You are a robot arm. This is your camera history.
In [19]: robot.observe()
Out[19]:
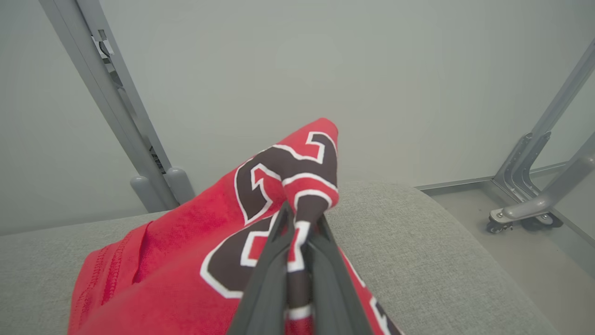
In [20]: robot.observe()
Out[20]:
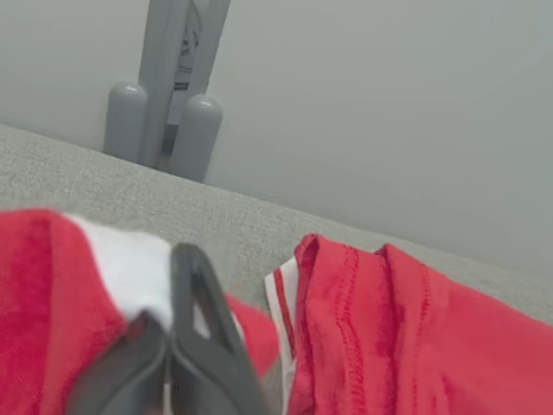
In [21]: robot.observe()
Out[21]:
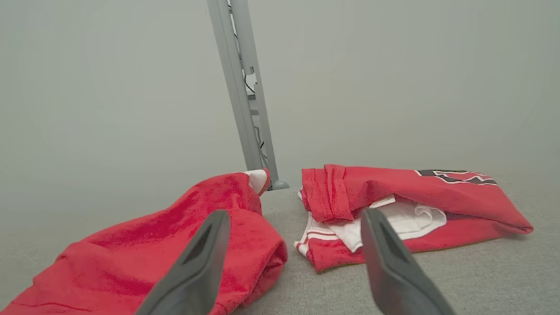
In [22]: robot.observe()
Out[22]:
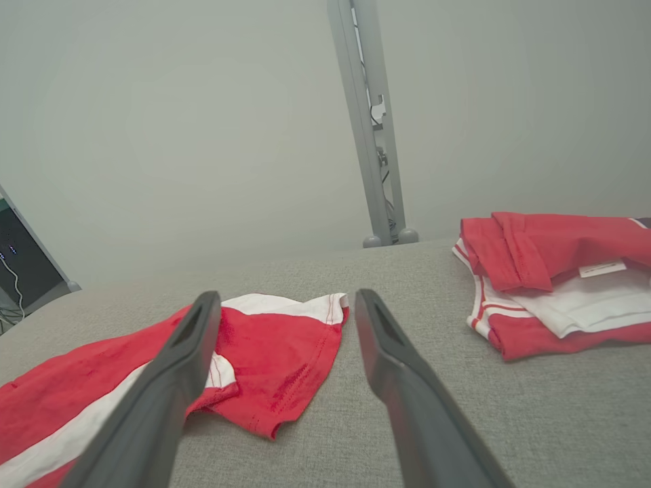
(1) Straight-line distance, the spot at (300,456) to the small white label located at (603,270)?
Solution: Straight line: 23.6 cm.
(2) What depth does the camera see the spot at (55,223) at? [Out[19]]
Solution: I'd estimate 51.8 cm.
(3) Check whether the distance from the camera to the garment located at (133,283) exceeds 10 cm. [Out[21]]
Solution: yes
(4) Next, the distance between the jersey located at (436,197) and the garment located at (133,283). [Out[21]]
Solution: The distance is about 26.2 cm.
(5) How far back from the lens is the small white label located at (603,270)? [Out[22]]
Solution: That's 24.3 cm.
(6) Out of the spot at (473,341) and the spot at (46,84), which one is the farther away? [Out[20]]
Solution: Farther: the spot at (46,84)
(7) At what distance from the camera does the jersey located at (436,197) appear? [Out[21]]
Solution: Looks like 29.4 cm.
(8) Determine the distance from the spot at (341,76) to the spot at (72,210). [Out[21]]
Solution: Roughly 70.7 cm in a straight line.
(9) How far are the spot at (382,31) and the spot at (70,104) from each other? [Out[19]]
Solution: Somewhere around 53.9 cm.
